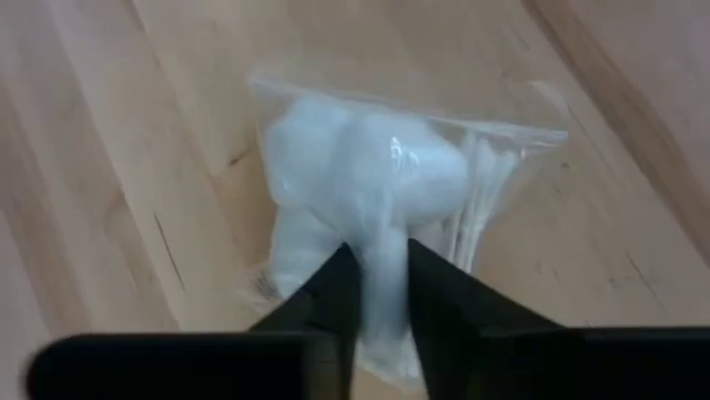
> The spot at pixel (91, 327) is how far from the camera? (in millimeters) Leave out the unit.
168
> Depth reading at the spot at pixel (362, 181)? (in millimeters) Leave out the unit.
102
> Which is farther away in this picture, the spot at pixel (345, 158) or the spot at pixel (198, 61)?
spot at pixel (198, 61)
